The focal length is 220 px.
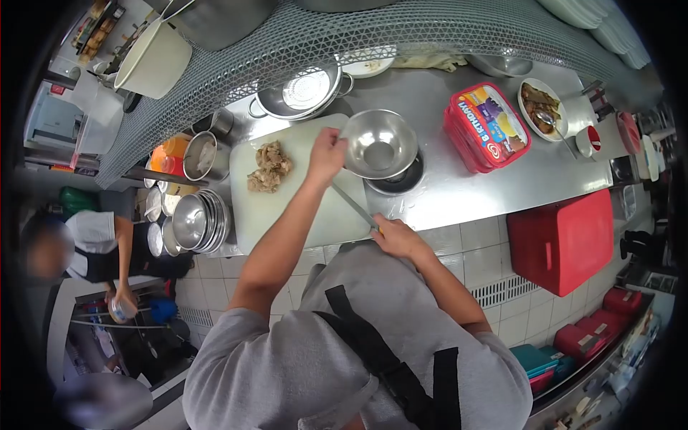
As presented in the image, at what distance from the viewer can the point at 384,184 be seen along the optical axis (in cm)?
53.7

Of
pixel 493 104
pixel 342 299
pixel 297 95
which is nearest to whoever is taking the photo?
pixel 342 299

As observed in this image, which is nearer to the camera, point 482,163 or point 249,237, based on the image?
point 482,163

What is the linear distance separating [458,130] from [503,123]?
0.119m

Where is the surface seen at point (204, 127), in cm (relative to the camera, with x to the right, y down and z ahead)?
(-51.8, -30.4, 62.6)

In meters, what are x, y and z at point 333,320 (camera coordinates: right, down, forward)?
(-0.016, 0.119, 0.222)

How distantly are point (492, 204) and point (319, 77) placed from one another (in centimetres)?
60.3

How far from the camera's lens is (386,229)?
450 millimetres

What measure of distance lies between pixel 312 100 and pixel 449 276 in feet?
1.796

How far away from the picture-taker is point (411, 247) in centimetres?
40.7

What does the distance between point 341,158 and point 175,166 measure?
0.596 m

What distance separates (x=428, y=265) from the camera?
0.387 m

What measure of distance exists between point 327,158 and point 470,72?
602mm

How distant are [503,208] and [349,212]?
0.445 m

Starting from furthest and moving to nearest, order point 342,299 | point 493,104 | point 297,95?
point 297,95 > point 493,104 > point 342,299

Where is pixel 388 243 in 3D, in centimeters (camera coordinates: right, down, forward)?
(8.1, 6.2, 43.7)

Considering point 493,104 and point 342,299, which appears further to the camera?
point 493,104

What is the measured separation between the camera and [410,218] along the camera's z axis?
553mm

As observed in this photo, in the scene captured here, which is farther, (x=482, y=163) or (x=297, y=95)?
(x=297, y=95)

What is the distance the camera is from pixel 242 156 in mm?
606

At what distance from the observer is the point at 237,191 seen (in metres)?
0.592

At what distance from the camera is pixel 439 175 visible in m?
0.548

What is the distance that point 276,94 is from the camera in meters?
0.554
